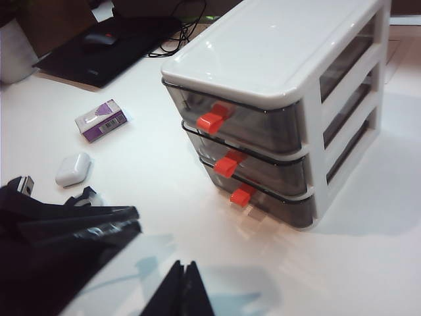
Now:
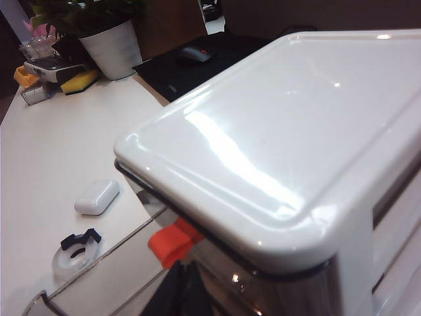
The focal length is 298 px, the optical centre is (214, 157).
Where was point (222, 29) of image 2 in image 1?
[111, 15]
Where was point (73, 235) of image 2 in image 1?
[72, 197]
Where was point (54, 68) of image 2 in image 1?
out of view
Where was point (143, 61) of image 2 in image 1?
[41, 58]
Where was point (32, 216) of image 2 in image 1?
hidden
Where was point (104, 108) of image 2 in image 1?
[22, 109]
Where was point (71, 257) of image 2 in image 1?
hidden
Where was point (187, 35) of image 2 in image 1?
[77, 25]
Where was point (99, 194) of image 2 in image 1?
[76, 164]
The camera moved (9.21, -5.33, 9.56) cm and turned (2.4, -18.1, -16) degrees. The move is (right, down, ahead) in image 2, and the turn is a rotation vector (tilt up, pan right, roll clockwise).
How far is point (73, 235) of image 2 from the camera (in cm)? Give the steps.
Match in image 1: (72, 197)
Lens distortion: small
With the camera's turn undone = (72, 197) rotated by (-2.4, 18.1, 16) degrees = (168, 181)
Shift in x = 168 − 73 = 95 px
Pixels from centre = 168 − 214 = -46 px
Depth = (focal length × move right − pixels from centre × move ahead) ÷ shift = (298 × 9.21 − (-46) × 9.56) ÷ 95 = (2744.58 − (-439.76)) ÷ 95 = 3184.34 ÷ 95 = 33.5 cm
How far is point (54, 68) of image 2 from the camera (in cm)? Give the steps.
Match in image 1: out of view, so can't triangulate
Estimated depth ≈ 94.2 cm
